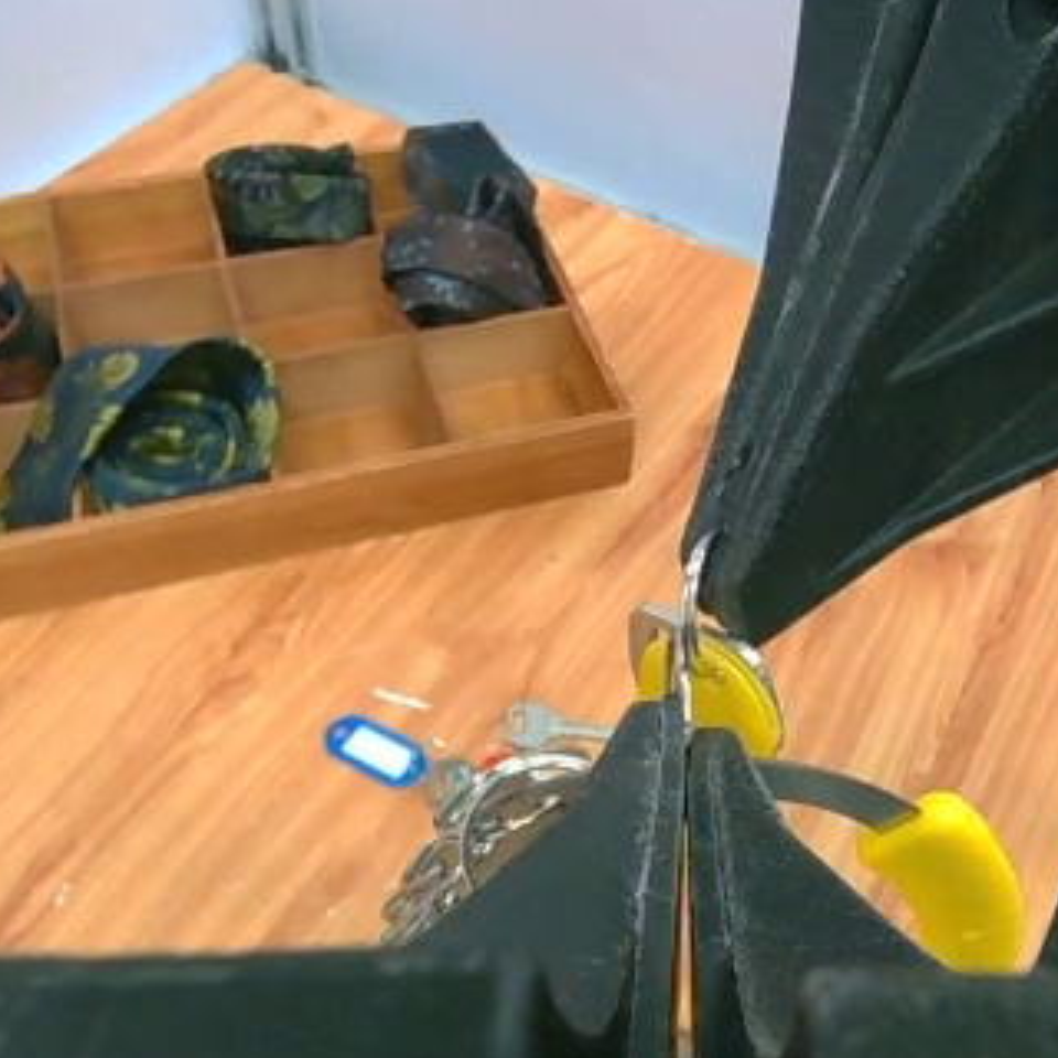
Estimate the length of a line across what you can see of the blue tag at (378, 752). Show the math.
Real size ≈ 4.8 cm
Opposite edges: (329, 728), (424, 775)
Apparent size = √((424 - 329)² + (775 - 728)²) = 106 px
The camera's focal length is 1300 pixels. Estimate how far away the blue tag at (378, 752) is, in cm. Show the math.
Depth = focal length · real size / apparent size = 1300 · 4.8 / 106 = 58.9 cm
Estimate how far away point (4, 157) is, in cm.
77.7
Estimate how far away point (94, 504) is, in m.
0.585
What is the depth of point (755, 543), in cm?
15.7
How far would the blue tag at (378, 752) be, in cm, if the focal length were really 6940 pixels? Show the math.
Depth = focal length · real size / apparent size = 6940 · 4.8 / 106 = 314.3 cm
